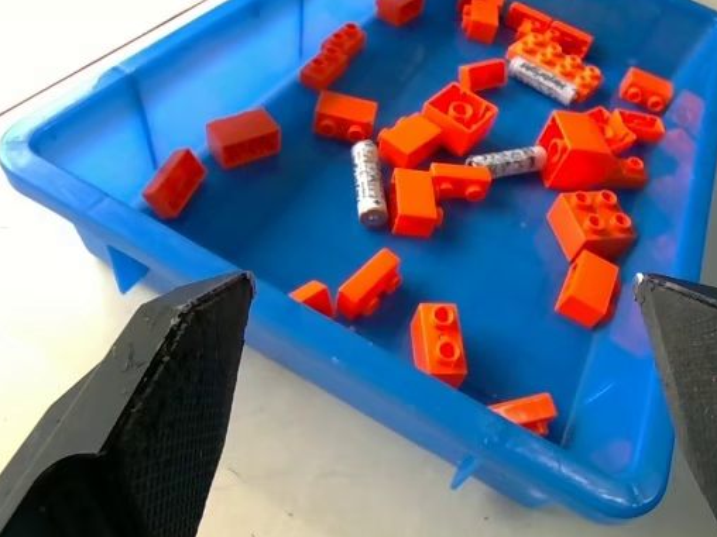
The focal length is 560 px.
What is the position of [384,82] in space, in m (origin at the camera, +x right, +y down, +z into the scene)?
(0.015, -0.108, 0.318)

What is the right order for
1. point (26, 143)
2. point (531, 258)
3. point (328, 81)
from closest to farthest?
point (26, 143)
point (531, 258)
point (328, 81)

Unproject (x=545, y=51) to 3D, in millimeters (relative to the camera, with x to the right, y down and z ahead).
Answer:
(123, -143, 353)

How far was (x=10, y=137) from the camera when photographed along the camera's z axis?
0.180m

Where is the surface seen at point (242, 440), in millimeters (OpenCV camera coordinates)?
(-39, 59, 195)

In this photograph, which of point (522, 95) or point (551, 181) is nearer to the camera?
point (551, 181)

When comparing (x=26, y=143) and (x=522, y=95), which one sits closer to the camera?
(x=26, y=143)

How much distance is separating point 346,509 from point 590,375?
110mm

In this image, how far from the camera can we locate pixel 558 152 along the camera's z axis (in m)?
0.286

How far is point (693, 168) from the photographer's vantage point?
23.3 cm

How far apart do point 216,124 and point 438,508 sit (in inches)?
7.24

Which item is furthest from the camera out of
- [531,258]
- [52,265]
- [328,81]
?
[328,81]

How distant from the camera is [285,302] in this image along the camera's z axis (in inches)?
6.41

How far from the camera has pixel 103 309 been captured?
21.2 cm

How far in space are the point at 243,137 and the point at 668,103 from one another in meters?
0.272

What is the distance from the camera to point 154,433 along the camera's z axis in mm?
66

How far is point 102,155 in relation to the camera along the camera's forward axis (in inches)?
8.28

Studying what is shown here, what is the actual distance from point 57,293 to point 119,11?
178mm

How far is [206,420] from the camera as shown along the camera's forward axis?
0.079m

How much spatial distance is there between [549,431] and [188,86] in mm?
201

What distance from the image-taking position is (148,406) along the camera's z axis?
0.212ft

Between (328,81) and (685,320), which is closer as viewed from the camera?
(685,320)

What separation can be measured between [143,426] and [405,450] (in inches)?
5.99
